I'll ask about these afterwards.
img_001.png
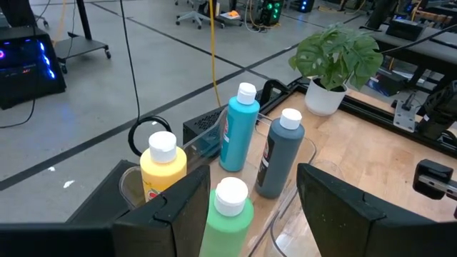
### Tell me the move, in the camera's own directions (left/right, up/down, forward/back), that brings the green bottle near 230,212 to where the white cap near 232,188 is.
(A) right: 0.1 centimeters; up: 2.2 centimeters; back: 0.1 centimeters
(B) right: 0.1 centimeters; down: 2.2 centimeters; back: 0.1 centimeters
A

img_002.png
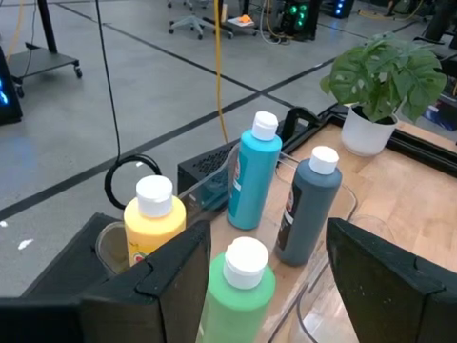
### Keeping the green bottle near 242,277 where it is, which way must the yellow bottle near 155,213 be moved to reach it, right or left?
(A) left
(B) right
B

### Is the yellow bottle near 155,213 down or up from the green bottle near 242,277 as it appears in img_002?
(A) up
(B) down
A

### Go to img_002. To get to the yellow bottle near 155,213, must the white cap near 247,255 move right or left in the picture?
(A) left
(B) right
A

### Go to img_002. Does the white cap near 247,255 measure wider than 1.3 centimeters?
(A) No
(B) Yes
B

